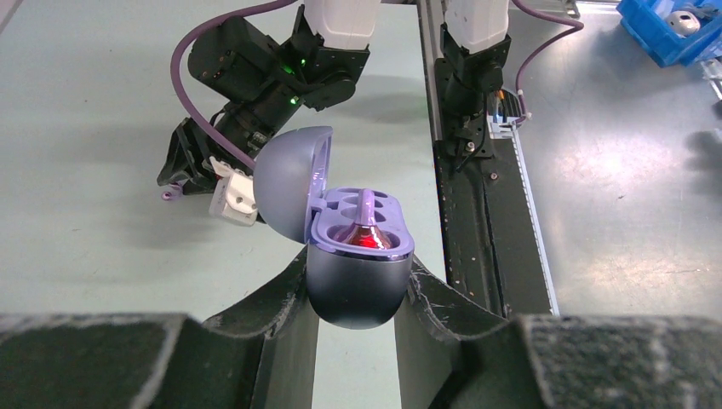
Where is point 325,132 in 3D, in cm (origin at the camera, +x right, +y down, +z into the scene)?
(-1.2, -2.3, 11.4)

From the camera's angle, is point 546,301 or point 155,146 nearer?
point 546,301

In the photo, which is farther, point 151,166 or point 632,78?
point 632,78

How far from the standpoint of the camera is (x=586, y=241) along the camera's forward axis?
485 mm

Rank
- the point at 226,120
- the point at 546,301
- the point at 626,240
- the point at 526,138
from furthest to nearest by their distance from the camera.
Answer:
the point at 526,138, the point at 626,240, the point at 546,301, the point at 226,120

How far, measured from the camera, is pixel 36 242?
447 mm

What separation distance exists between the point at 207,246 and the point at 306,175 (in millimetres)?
413

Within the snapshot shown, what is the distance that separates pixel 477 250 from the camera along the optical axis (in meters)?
0.472

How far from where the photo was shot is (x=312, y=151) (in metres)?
0.096

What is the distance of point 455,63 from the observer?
0.476 m

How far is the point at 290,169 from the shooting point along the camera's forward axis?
91mm

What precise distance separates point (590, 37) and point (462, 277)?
0.548 meters

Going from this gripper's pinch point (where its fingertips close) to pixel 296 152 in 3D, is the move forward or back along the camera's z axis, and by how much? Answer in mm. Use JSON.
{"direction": "back", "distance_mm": 55}

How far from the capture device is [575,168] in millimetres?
540

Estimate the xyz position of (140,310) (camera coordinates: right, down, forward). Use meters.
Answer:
(-0.256, 0.121, 0.417)

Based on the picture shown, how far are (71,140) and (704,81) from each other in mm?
1032

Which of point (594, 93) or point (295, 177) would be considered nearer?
point (295, 177)

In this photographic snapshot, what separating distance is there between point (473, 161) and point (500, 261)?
0.151 metres

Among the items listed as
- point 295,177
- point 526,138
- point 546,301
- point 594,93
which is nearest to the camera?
point 295,177

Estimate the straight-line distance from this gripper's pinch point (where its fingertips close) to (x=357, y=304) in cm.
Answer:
6.1

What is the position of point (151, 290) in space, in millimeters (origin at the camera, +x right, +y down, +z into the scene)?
(-250, 101, 428)

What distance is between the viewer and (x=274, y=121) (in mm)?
401

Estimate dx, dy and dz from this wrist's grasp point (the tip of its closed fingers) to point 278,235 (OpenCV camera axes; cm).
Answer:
(-10.7, 2.0, 31.9)

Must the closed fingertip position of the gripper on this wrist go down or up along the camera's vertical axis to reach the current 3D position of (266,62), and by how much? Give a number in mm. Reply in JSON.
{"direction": "up", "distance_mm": 157}

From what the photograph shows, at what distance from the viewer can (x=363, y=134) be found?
1.798ft

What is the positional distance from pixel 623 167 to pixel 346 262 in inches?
24.03

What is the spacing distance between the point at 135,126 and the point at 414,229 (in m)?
0.429
